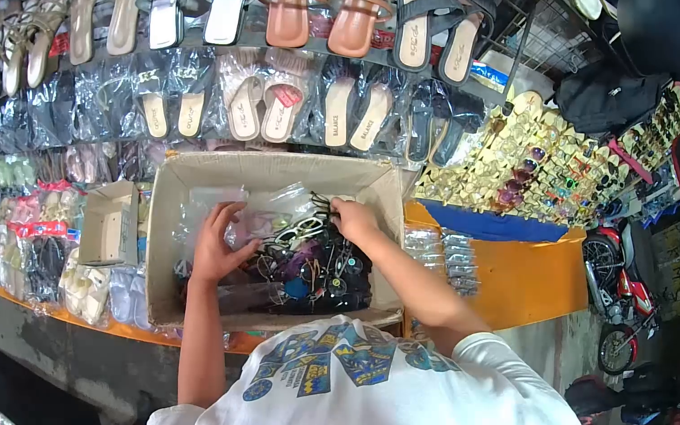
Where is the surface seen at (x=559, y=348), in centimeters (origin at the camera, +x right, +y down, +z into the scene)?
(197.6, 114.1, 164.4)

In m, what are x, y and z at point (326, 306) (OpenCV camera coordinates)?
(-0.031, 0.224, 0.639)

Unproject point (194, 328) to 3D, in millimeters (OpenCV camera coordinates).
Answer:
(-245, 193, 393)

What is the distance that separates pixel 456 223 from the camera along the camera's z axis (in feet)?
3.35

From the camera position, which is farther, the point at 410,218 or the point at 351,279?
the point at 410,218

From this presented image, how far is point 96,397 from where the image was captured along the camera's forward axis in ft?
2.86

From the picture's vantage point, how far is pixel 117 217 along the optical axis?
608 millimetres

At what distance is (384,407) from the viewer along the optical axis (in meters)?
0.18

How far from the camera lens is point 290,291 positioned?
644mm

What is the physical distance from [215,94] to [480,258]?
105.3 cm

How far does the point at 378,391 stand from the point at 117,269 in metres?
0.81

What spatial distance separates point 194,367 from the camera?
35.8cm

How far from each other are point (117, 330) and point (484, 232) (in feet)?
4.64

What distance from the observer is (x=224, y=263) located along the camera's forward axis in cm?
45.2

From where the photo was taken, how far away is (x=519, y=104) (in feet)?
2.21

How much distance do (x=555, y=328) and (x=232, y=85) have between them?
2.69 m

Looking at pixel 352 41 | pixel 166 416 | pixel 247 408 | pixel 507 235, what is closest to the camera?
pixel 247 408

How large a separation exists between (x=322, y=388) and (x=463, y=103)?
1.935ft

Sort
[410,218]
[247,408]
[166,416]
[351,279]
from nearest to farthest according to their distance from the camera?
[247,408] < [166,416] < [351,279] < [410,218]

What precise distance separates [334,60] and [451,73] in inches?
8.58

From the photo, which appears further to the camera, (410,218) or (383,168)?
(410,218)

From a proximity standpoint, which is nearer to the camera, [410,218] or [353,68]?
[353,68]

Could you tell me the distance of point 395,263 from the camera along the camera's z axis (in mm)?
519
